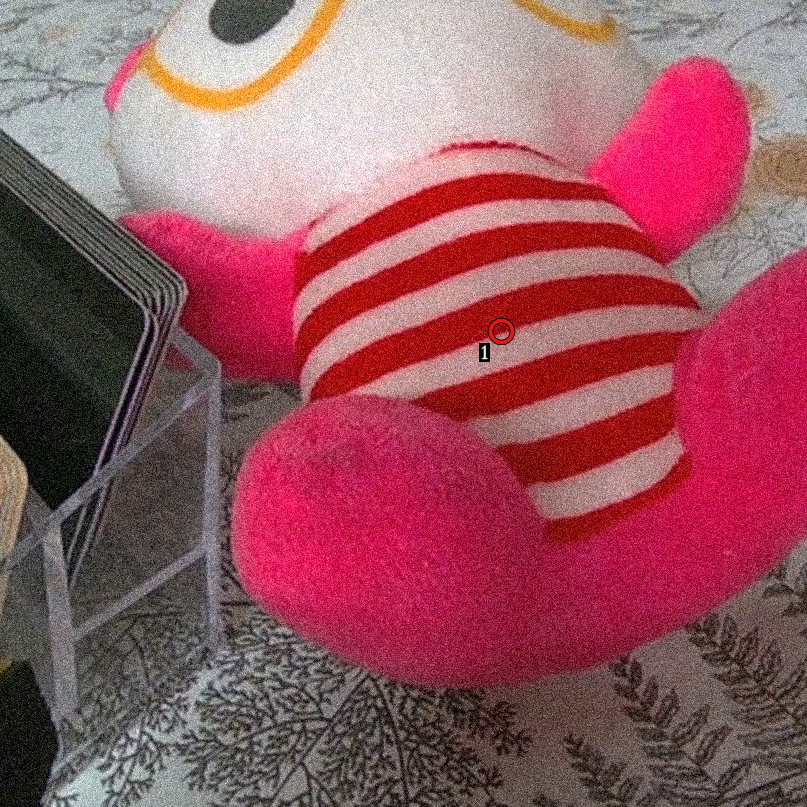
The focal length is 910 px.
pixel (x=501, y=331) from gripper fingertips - 6.8 cm
